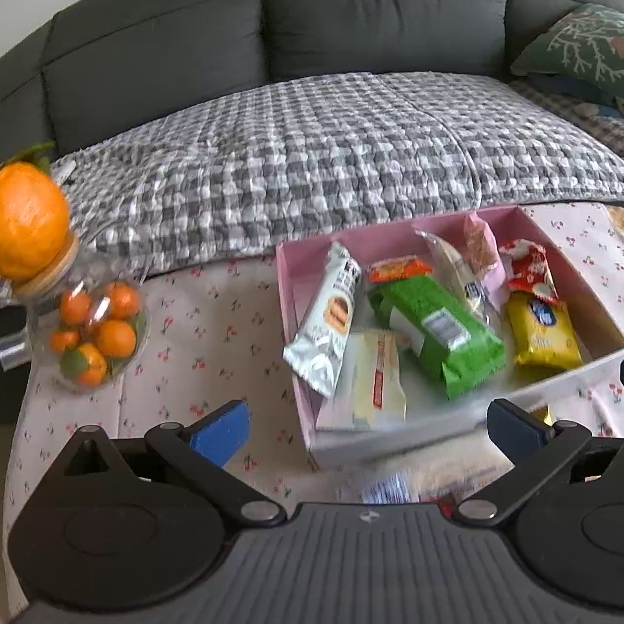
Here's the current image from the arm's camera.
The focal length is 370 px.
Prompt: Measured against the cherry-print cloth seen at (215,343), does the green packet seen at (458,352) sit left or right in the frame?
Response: right

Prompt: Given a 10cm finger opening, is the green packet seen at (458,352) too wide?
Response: No.

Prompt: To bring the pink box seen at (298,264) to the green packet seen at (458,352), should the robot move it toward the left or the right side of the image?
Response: right

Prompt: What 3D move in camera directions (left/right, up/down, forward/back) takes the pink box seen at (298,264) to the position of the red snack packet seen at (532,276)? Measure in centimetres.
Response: right by 20.5 / down by 1.5 / back by 5.3

